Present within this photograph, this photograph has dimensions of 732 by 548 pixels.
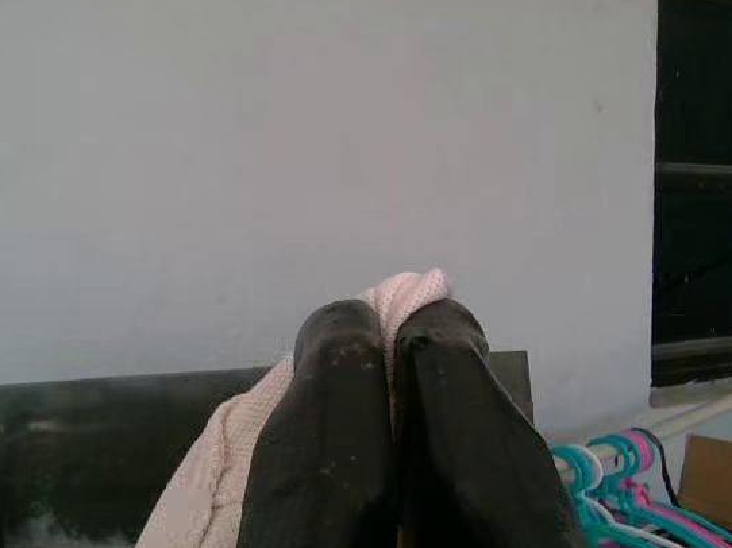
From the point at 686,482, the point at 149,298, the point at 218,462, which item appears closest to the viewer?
the point at 218,462

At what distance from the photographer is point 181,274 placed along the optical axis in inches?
20.88

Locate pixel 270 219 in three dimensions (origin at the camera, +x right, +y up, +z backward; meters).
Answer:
(-0.098, 0.056, -0.561)

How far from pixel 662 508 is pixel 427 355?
636 mm

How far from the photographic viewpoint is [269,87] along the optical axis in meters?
0.55

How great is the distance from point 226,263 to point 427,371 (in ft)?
1.64

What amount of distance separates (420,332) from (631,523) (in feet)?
2.02

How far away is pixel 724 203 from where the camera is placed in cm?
94.9

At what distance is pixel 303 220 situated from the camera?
575 millimetres

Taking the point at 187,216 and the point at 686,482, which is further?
the point at 686,482

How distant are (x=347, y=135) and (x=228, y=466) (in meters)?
0.54

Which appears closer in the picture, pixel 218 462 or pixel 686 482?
pixel 218 462

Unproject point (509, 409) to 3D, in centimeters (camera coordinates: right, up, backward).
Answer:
(1.7, -1.6, -6.5)

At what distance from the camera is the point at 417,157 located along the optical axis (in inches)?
24.71

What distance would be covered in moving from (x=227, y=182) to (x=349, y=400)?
50.8cm

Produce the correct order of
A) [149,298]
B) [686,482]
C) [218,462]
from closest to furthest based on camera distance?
[218,462] < [149,298] < [686,482]

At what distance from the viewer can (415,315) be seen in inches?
3.47

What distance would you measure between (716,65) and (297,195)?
0.77 m

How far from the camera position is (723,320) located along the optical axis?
968 millimetres

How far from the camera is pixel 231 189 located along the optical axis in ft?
1.79

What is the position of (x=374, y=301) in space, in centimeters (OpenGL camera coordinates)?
(0.1, -0.5, -9.6)

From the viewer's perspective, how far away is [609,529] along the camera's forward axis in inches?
21.85

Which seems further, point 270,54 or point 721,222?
point 721,222
